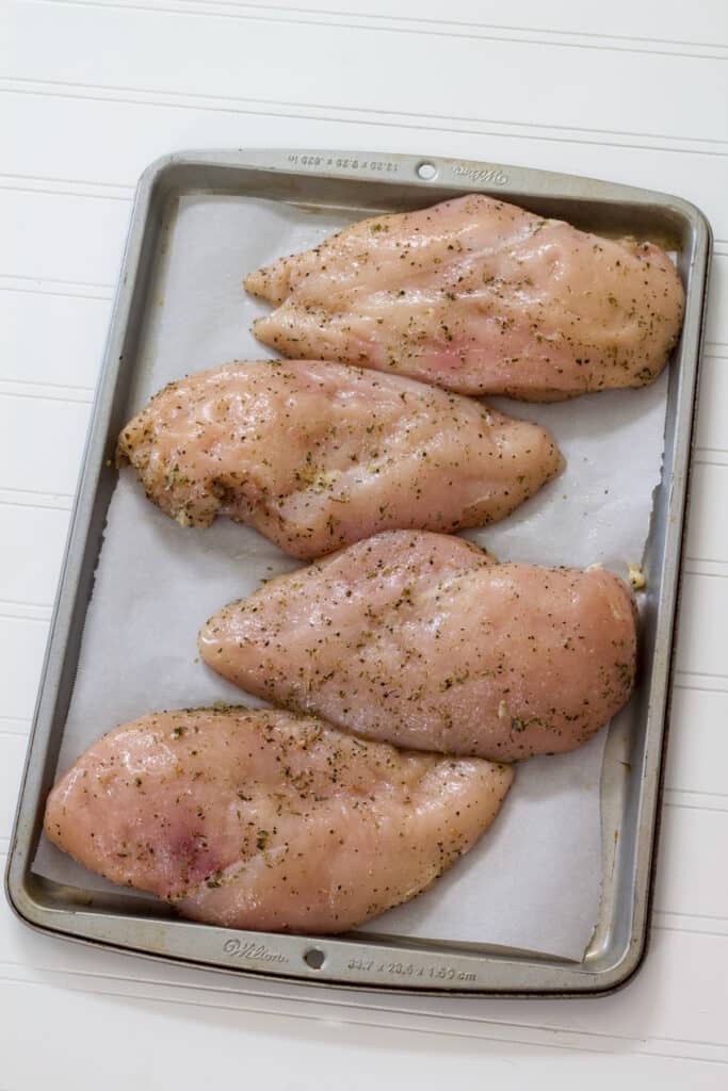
- Is the gap between the camera and the chicken breast fillet near (268, 816) smaller than 20 inches? Reply YES or NO.
- NO
- What distance separates the white parchment liner from the camera? Give it in inches.
- 26.9 inches
- If you stretched a string from point (471, 214) straight to the white parchment liner near (231, 562), how long would it be? Give it in inches.
- 6.9 inches
- does point (471, 214) exceed 50 inches in distance from the camera
Reply YES or NO.
- NO
- Tell me the distance between the camera and point (293, 117). Give it in inches.
- 29.9 inches
